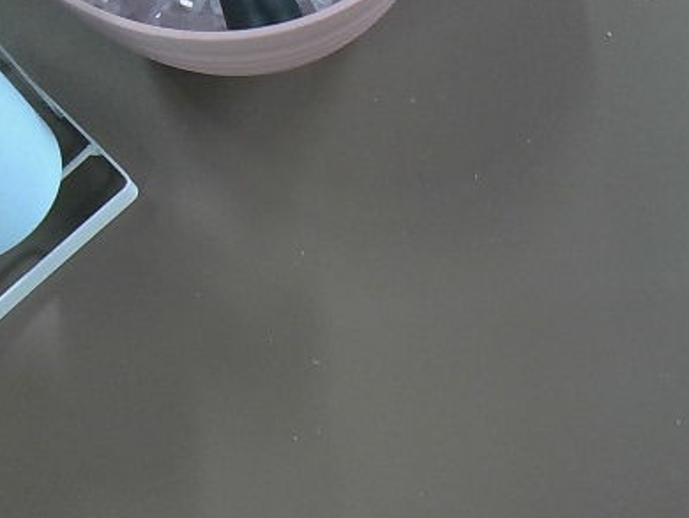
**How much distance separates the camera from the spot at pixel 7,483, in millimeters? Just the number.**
360

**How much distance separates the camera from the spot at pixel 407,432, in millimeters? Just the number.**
361

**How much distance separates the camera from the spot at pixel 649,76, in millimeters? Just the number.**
401

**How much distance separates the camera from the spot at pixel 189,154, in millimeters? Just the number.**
395

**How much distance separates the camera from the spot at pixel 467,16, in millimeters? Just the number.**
410

